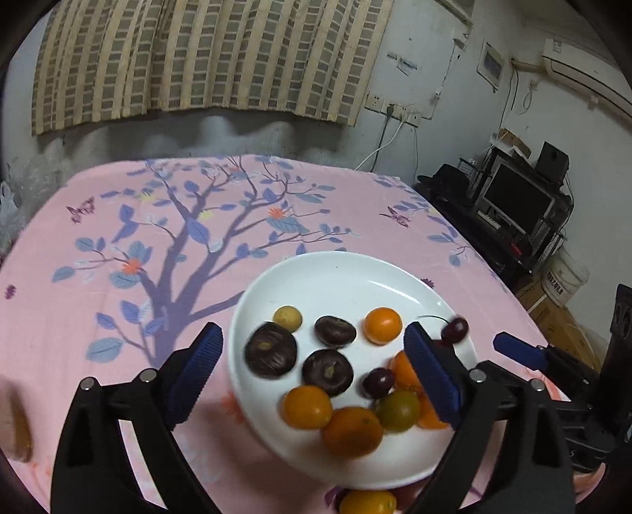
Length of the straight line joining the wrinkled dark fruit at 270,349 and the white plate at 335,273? 13.8 cm
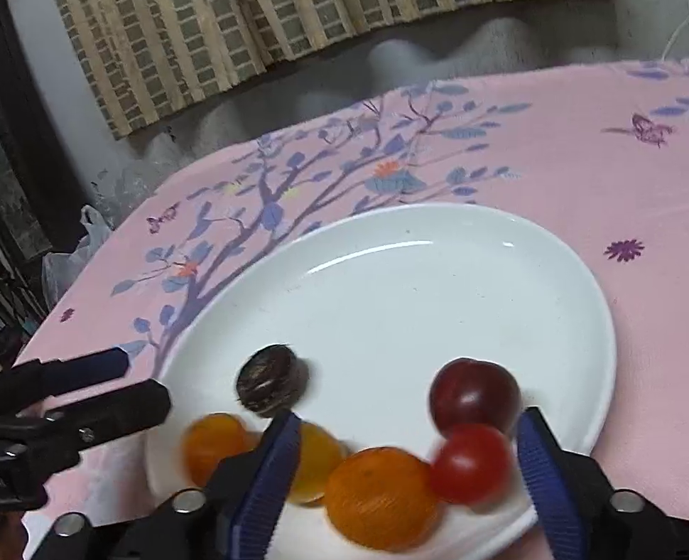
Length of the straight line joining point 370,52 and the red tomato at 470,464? 103.8 cm
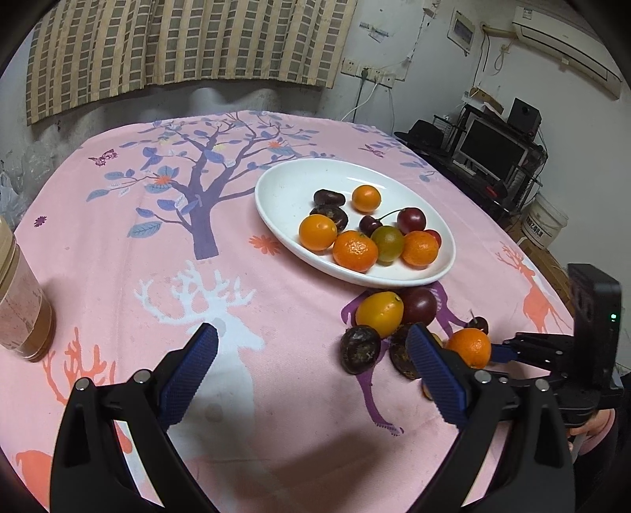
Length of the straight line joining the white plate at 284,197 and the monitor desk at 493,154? 150.3 cm
